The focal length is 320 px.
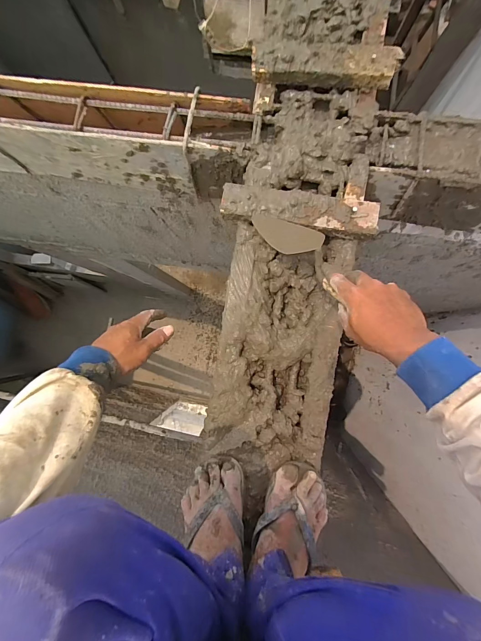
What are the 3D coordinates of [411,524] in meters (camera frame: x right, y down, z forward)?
(1.093, 1.302, 2.043)

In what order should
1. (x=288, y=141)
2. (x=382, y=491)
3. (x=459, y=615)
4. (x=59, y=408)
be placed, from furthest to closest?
(x=382, y=491), (x=288, y=141), (x=59, y=408), (x=459, y=615)

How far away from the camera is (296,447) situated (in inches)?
22.75

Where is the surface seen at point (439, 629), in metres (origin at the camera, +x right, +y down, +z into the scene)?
(0.114, 0.178, 0.184)

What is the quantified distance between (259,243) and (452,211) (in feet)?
1.38

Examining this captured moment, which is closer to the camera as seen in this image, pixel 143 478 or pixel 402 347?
pixel 402 347

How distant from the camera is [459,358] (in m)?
0.33

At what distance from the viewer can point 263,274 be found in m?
0.60

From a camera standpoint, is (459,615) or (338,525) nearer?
(459,615)

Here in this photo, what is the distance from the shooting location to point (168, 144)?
60.1cm

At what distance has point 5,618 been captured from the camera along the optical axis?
0.16 metres

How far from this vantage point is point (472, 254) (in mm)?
916

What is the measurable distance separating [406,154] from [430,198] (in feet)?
0.35

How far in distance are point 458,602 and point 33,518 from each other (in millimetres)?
284

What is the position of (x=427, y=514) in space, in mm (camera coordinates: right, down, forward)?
(1144, 1189, 1966)

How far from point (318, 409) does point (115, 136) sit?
0.63 m

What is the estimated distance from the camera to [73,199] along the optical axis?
98.4 cm

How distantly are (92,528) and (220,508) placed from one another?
34.9 centimetres

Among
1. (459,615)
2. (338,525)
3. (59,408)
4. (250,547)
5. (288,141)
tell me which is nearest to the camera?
(459,615)

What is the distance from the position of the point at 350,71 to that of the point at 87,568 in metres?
0.74

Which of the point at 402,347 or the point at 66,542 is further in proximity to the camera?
the point at 402,347

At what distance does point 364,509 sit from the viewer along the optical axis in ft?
6.83

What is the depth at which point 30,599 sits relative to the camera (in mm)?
168
